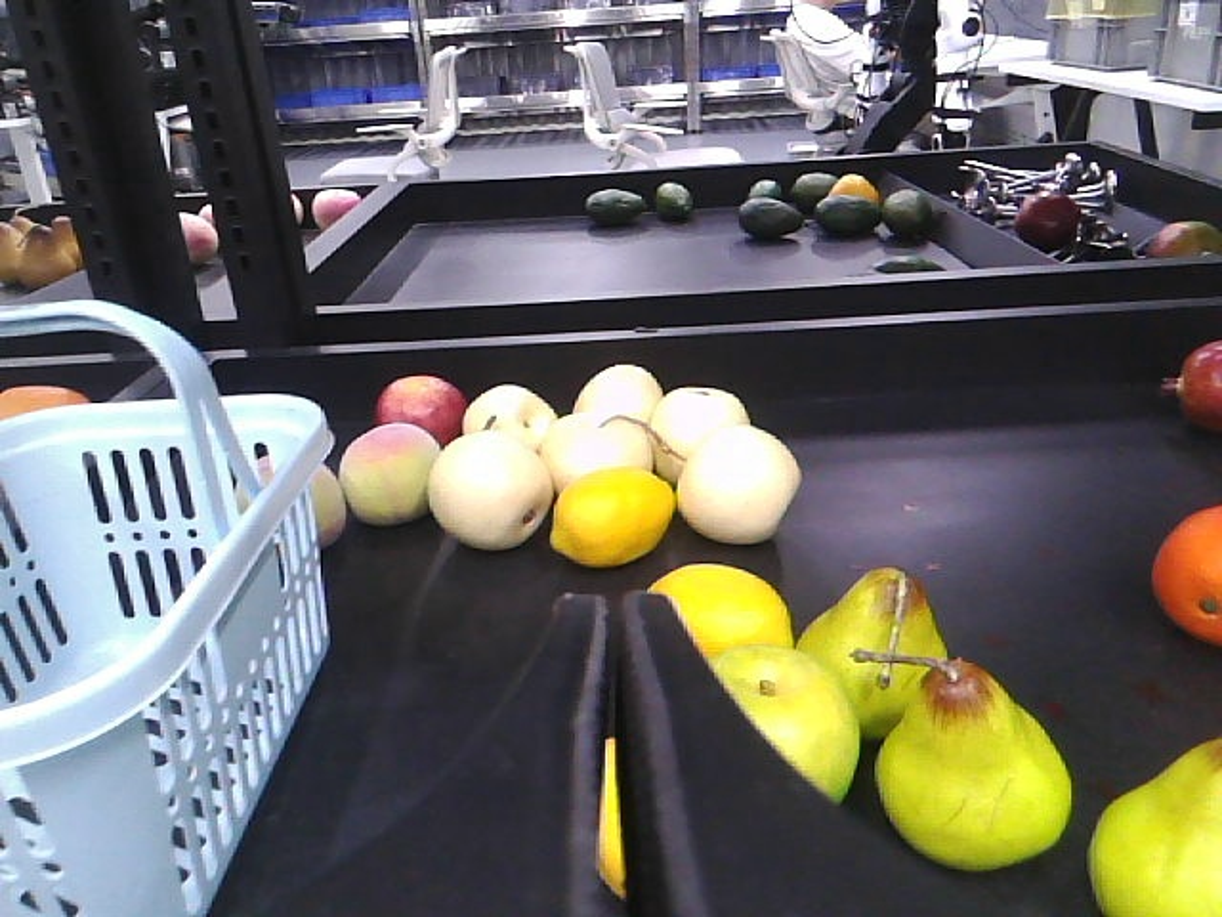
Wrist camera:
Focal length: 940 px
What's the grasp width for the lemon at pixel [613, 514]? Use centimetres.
I'd say 7.9 centimetres.
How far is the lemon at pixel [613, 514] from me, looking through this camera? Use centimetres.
The lemon at pixel [613, 514] sits about 61.6 centimetres away.
